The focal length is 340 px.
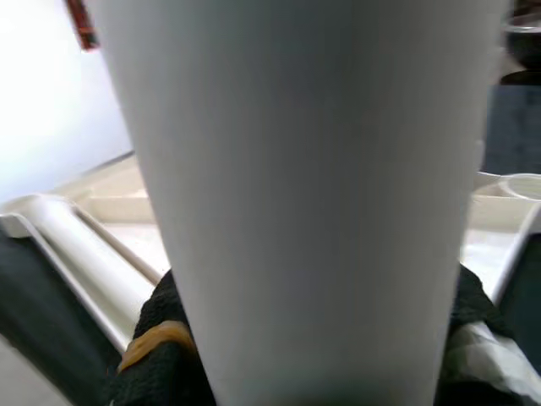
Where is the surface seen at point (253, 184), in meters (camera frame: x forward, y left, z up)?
(0.050, 0.003, 0.002)

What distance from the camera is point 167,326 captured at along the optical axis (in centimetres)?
6.1

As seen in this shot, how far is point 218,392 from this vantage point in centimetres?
6.1

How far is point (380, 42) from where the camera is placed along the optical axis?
43 millimetres

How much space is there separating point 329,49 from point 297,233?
0.03 m

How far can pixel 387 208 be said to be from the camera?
0.164 ft

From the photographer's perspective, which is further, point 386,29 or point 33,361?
point 33,361

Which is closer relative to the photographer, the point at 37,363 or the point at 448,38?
the point at 448,38

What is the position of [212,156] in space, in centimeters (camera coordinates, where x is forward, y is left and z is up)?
(4.9, 0.8, 0.6)

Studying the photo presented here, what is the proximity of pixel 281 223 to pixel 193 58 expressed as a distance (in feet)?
0.09

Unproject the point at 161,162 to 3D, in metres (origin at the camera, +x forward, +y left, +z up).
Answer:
(0.054, 0.017, 0.006)

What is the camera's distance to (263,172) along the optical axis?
0.160ft

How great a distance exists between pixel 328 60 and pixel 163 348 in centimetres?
5.2

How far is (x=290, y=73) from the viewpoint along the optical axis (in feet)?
0.14

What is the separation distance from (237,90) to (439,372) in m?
0.06

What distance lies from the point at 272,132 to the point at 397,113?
0.66 inches

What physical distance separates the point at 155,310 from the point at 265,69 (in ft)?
0.15

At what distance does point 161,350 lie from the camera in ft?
0.19

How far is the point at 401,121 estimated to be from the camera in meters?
0.05

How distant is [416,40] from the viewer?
0.140ft

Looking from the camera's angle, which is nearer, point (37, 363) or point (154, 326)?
point (154, 326)
